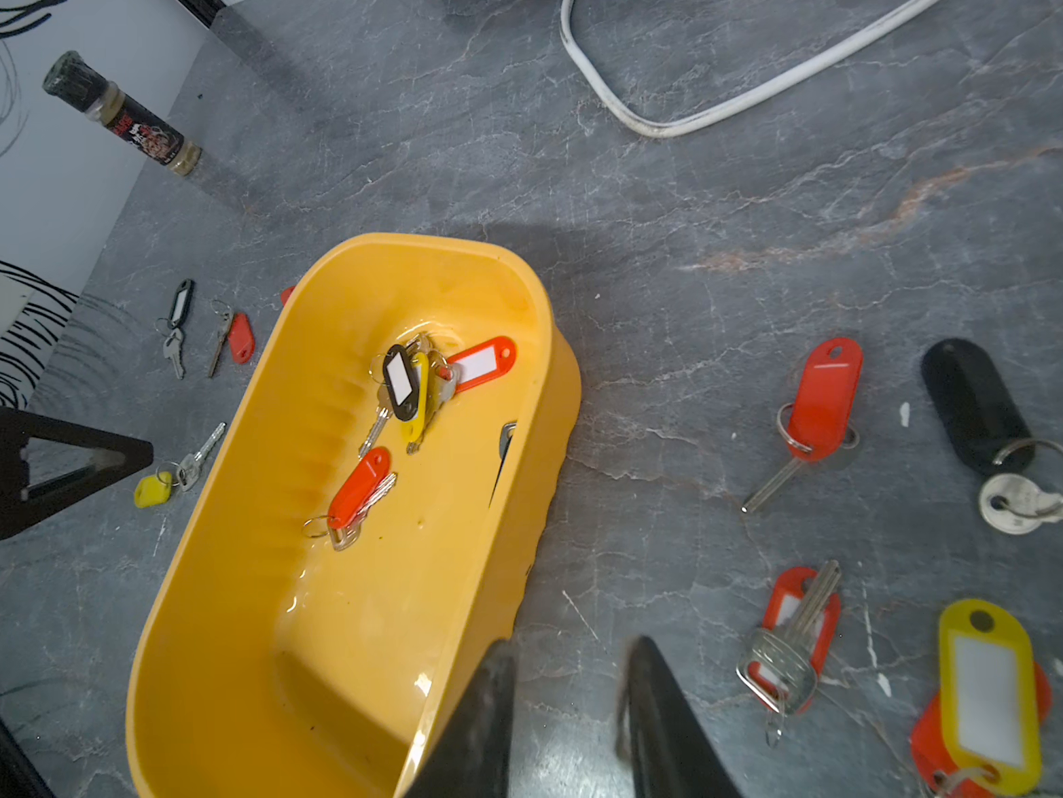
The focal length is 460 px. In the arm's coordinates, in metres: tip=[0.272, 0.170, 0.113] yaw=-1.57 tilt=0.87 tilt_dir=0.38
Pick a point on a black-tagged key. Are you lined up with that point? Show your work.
Black-tagged key: pixel (975, 408)
Spot straight below the gripper: (678, 603)
Gap right in the image ≈ 0.112 m
Gap up in the image ≈ 0.064 m
Image right, in the arm's axes = (cos(yaw), sin(yaw)) = (cos(-1.57), sin(-1.57)) = (0.001, -1.000)
Image up, in the arm's axes = (-sin(yaw), cos(yaw)) = (1.000, 0.001)
Move = gap right × image right + gap up × image up = 0.112 × (0.001, -1.000) + 0.064 × (1.000, 0.001) = (0.064, -0.112) m
New position = tip + move = (0.272, 0.170) + (0.064, -0.112) = (0.336, 0.058) m
Distance to move = √(0.064² + (-0.112)²) = 0.129 m
Lined up (within 0.02 m)? 0.129 ≥ 0.02, so no
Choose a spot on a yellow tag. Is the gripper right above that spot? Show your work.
Yellow tag: pixel (985, 649)
Spot straight below the gripper: (678, 603)
Gap right in the image ≈ 0.097 m
Gap up in the image ≈ -0.009 m
Image right, in the arm's axes = (cos(yaw), sin(yaw)) = (cos(-1.57), sin(-1.57)) = (0.001, -1.000)
Image up, in the arm's axes = (-sin(yaw), cos(yaw)) = (1.000, 0.001)
Move = gap right × image right + gap up × image up = 0.097 × (0.001, -1.000) + (-0.009) × (1.000, 0.001) = (-0.009, -0.097) m
New position = tip + move = (0.272, 0.170) + (-0.009, -0.097) = (0.263, 0.073) m
Distance to move = √((-0.009)² + (-0.097)²) = 0.097 m
Lined up (within 0.02 m)? 0.097 ≥ 0.02, so no
